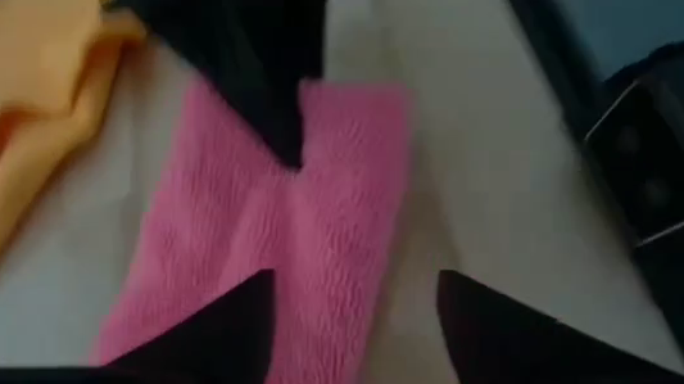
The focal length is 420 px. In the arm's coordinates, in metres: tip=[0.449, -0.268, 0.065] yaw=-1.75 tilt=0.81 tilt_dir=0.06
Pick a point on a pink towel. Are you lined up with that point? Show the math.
Pink towel: pixel (245, 216)
Where the gripper would land if it went straight down: (388, 330)
Error right in the image ≈ -0.049 m
Error up in the image ≈ 0.039 m
Image right, in the arm's axes = (cos(yaw), sin(yaw)) = (cos(-1.75), sin(-1.75)) = (-0.178, -0.984)
Image up, in the arm's axes = (-sin(yaw), cos(yaw)) = (0.984, -0.178)
Move = error right × image right + error up × image up = -0.049 × (-0.178, -0.984) + 0.039 × (0.984, -0.178) = (0.047, 0.041) m
Target = tip + move = (0.449, -0.268) + (0.047, 0.041) = (0.496, -0.227) m
Length of the move = √(0.047² + 0.041²) = 0.062 m
Lined up (within 0.02 m)? 0.062 ≥ 0.02, so no
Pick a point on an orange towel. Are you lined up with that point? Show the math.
Orange towel: pixel (12, 84)
Where the gripper would land if it went straight down: (388, 330)
Error right in the image ≈ -0.195 m
Error up in the image ≈ 0.133 m
Image right, in the arm's axes = (cos(yaw), sin(yaw)) = (cos(-1.75), sin(-1.75)) = (-0.178, -0.984)
Image up, in the arm's axes = (-sin(yaw), cos(yaw)) = (0.984, -0.178)
Move = error right × image right + error up × image up = -0.195 × (-0.178, -0.984) + 0.133 × (0.984, -0.178) = (0.166, 0.168) m
Target = tip + move = (0.449, -0.268) + (0.166, 0.168) = (0.615, -0.100) m
Length of the move = √(0.166² + 0.168²) = 0.236 m
Lined up (within 0.02 m)? 0.236 ≥ 0.02, so no
